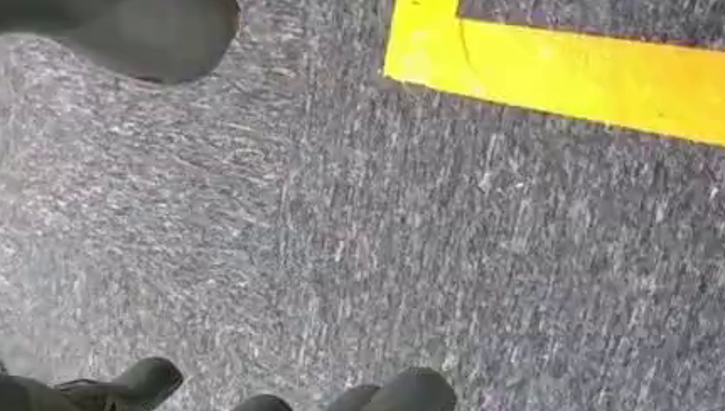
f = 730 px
So which is further, the surface at (682, 251) or the surface at (457, 282)?
the surface at (457, 282)
From the viewpoint of this shot, is the surface at (634, 263) under 100 cm away? Write 1 for yes and 0 for no.
1
Checking: how far is the surface at (607, 49) from my camera right now?
52.9 cm
Compute the depth of the surface at (56, 223) in camera coordinates.
91.4 cm
How far is the surface at (56, 223) away from the surface at (457, 282)?
56.9 cm
How far back from the lens is the surface at (115, 152)?
82.9 cm
What's the camera depth reading for the surface at (252, 325)?
73.9 cm
